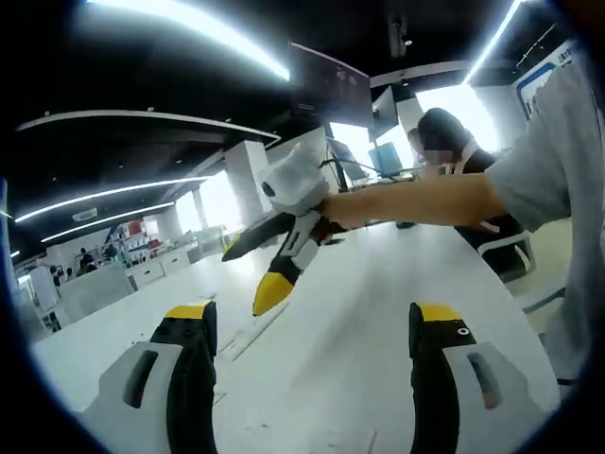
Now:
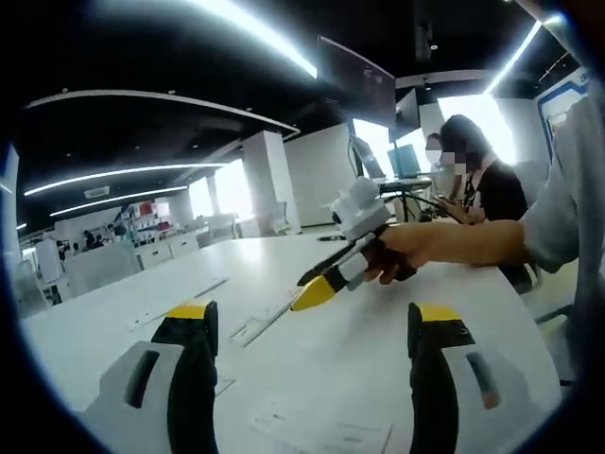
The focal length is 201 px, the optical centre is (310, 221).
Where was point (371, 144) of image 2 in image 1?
[350, 145]
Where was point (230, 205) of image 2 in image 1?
[217, 218]
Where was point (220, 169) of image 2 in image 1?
[205, 182]
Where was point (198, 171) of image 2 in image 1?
[184, 186]
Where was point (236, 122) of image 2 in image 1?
[217, 134]
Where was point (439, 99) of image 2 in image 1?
[416, 94]
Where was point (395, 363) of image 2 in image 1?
[378, 369]
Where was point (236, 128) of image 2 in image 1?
[217, 139]
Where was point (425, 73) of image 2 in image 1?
[401, 69]
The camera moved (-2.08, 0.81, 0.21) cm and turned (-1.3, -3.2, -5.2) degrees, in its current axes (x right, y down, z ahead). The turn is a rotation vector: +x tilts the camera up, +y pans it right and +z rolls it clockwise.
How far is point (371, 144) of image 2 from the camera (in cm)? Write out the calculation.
Same point in image 1: (350, 145)
Lens distortion: too large to triangulate
Depth ≈ 102.6 cm
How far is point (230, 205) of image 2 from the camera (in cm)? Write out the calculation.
Same point in image 1: (217, 218)
Lens distortion: too large to triangulate
Depth ≈ 512.2 cm
